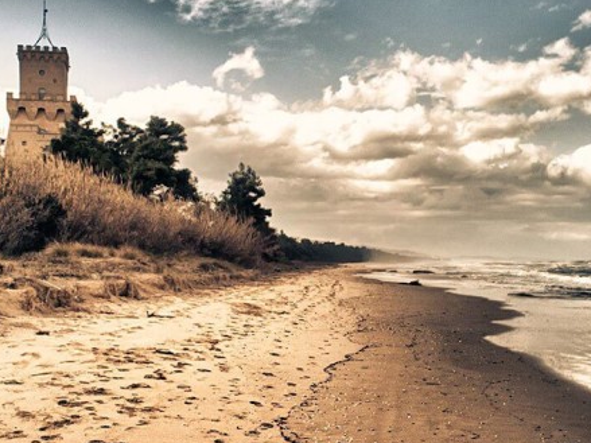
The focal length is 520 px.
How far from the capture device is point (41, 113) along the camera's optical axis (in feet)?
273

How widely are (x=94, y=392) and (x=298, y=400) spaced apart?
207 centimetres

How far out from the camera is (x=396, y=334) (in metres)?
11.1

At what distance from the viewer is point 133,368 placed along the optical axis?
6.55 meters

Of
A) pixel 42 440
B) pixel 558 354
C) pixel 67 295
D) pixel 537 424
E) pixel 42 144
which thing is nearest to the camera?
pixel 42 440

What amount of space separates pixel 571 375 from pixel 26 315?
8728mm

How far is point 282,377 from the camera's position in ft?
22.7

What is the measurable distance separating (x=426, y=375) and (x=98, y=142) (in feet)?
111

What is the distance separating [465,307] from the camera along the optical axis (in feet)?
55.9

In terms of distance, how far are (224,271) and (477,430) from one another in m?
19.4

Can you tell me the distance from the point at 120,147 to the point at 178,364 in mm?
34780

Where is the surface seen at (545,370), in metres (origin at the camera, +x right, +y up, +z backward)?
(3.81, -2.28, -7.65)

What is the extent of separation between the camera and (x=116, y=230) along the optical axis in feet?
66.1

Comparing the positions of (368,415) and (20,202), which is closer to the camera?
(368,415)

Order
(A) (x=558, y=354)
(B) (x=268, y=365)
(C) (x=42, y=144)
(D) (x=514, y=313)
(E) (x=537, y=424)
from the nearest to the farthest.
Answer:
(E) (x=537, y=424)
(B) (x=268, y=365)
(A) (x=558, y=354)
(D) (x=514, y=313)
(C) (x=42, y=144)

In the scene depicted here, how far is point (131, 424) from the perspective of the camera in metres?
4.73

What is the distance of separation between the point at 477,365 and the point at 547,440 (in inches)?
134

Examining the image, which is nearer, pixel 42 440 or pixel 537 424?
pixel 42 440

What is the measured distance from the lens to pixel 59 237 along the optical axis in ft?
58.2

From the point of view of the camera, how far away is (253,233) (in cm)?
3969

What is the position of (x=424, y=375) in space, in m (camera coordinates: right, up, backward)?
(1.83, -2.16, -7.28)

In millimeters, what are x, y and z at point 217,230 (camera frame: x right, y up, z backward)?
(-4034, -485, -28338)

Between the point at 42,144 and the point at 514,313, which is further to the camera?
the point at 42,144
